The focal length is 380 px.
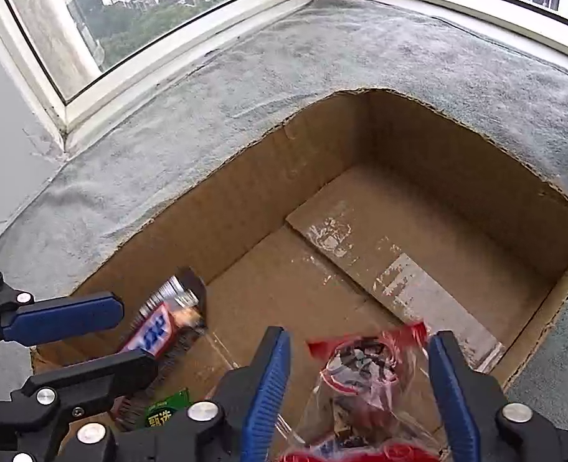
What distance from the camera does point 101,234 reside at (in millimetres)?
295

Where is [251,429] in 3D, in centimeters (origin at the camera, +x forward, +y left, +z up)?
(7.5, 0.8, -4.2)

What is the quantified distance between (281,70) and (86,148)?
0.754 feet

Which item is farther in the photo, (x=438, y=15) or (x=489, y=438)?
(x=438, y=15)

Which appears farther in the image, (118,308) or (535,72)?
(535,72)

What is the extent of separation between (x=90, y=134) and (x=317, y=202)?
30.5 centimetres

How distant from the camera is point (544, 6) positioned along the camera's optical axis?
30.2 centimetres

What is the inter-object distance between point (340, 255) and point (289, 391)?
0.082 metres

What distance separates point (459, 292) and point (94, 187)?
325 mm

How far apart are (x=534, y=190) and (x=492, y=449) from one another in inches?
5.38

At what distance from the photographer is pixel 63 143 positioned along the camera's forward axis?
394mm

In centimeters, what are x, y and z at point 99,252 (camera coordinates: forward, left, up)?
(28.5, 15.0, -1.6)

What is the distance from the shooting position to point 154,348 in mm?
145

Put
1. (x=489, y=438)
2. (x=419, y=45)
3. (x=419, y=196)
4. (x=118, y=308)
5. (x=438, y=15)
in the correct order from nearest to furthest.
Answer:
1. (x=489, y=438)
2. (x=118, y=308)
3. (x=419, y=196)
4. (x=419, y=45)
5. (x=438, y=15)

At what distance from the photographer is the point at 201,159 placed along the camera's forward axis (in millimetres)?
312

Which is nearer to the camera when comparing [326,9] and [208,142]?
[208,142]

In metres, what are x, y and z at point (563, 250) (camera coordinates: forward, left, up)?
(0.150, -0.134, -0.009)

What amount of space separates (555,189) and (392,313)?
0.104 meters

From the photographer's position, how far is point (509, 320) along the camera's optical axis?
169 millimetres

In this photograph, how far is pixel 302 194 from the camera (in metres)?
0.243

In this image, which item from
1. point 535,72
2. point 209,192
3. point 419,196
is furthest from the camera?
point 535,72

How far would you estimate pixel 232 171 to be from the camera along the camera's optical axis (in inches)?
8.17

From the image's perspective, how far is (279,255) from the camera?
233 mm
